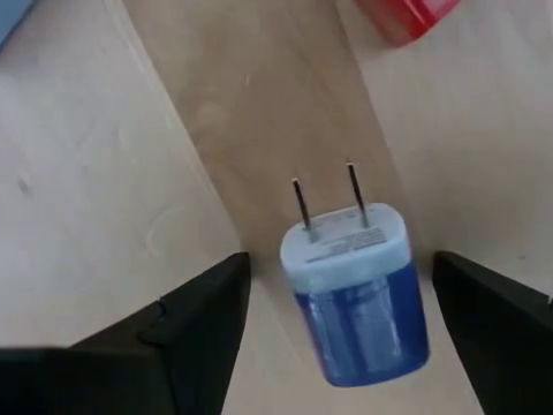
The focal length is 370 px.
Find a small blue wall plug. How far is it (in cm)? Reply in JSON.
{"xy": [356, 293], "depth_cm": 8.2}
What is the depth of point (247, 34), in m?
0.091
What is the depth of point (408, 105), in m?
0.095
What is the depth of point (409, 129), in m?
0.097
